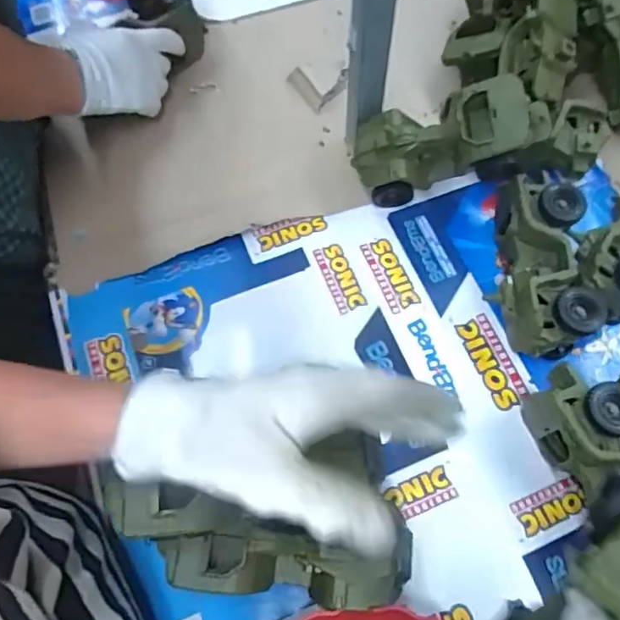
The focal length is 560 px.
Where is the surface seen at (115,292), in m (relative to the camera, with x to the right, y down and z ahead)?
(-0.197, -0.018, 0.581)

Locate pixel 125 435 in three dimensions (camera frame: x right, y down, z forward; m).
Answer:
(-0.094, 0.064, 0.295)

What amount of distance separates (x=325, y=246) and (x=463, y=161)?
165 mm

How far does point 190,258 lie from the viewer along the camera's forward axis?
0.599 meters

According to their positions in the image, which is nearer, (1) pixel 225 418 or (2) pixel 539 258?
(1) pixel 225 418

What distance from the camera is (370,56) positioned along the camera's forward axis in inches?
21.01

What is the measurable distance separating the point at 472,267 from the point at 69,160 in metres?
0.465

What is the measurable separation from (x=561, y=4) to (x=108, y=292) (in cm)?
58.4

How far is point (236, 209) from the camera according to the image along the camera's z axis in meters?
0.614

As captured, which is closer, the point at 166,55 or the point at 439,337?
the point at 439,337

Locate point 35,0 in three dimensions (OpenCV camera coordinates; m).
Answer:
(-0.369, -0.417, 0.760)

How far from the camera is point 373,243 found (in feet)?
1.970

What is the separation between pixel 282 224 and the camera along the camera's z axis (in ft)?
2.003

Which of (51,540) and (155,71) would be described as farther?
(155,71)

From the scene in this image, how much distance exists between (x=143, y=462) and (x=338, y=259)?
13.57 inches

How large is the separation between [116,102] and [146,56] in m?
0.063

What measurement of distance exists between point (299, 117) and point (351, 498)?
0.517 m

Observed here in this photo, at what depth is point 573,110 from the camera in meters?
0.583

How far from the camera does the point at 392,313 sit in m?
0.571

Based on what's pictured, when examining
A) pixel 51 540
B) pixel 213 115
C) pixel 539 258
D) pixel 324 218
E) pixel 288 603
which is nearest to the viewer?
pixel 51 540

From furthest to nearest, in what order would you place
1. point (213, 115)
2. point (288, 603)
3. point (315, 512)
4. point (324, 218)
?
point (213, 115)
point (324, 218)
point (288, 603)
point (315, 512)

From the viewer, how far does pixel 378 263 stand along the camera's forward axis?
0.591m

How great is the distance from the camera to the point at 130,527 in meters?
0.374
